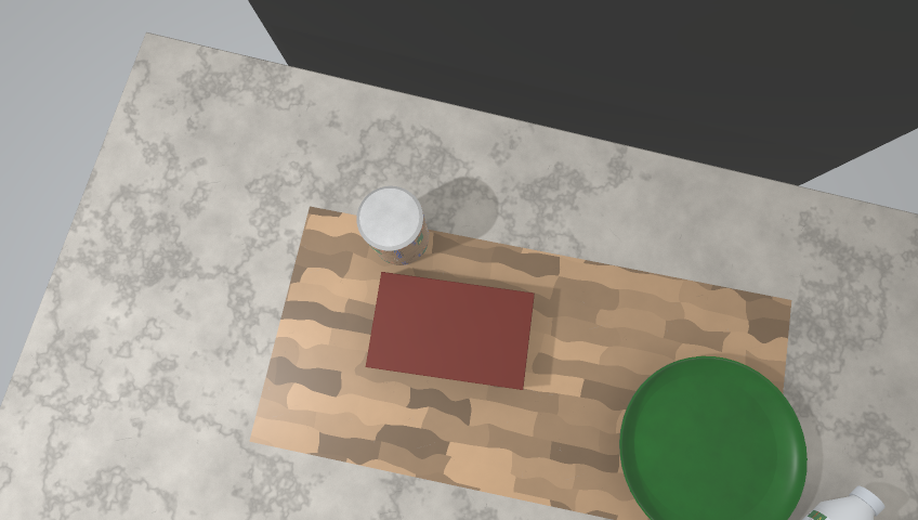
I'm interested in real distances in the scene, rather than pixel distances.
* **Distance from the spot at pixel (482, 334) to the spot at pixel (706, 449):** 31 cm
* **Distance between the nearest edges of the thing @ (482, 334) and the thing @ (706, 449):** 12 cm
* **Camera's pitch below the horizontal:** 80°
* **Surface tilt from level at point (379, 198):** 1°
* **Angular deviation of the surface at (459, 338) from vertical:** 90°
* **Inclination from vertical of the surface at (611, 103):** 0°
